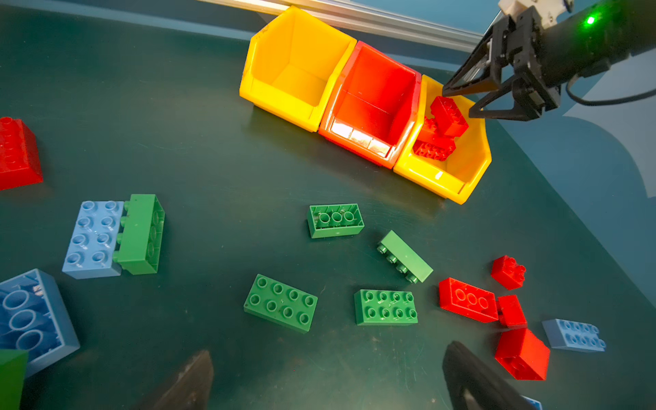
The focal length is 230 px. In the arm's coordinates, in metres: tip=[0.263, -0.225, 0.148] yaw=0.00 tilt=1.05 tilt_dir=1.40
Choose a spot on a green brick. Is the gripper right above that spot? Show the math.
Green brick: at (276, 302)
Where the gripper would land: (276, 370)
Offset right in the picture ≈ -0.007 m
Offset up in the picture ≈ 0.050 m
Picture right, in the arm's axes = (cos(yaw), sin(yaw)) = (cos(0.00), sin(0.00)) = (1.000, 0.000)
Picture up, in the arm's axes = (-sin(yaw), cos(yaw)) = (0.000, 1.000)
Move = offset right × picture right + offset up × picture up = -0.007 × (1.000, 0.000) + 0.050 × (0.000, 1.000) = (-0.007, 0.050) m
Target = tip + move = (0.263, -0.225) + (-0.007, 0.050) = (0.256, -0.175) m
Length of the move = √((-0.007)² + 0.050²) = 0.050 m
Lined up (within 0.02 m)? 0.050 ≥ 0.02, so no
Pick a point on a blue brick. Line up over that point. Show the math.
Blue brick: at (90, 255)
Where the gripper would land: (276, 370)
Offset right in the picture ≈ -0.164 m
Offset up in the picture ≈ 0.077 m
Picture right, in the arm's axes = (cos(yaw), sin(yaw)) = (cos(0.00), sin(0.00)) = (1.000, 0.000)
Picture up, in the arm's axes = (-sin(yaw), cos(yaw)) = (0.000, 1.000)
Move = offset right × picture right + offset up × picture up = -0.164 × (1.000, 0.000) + 0.077 × (0.000, 1.000) = (-0.164, 0.077) m
Target = tip + move = (0.263, -0.225) + (-0.164, 0.077) = (0.099, -0.148) m
Length of the move = √((-0.164)² + 0.077²) = 0.181 m
Lined up already (within 0.02 m)? 0.181 ≥ 0.02, so no
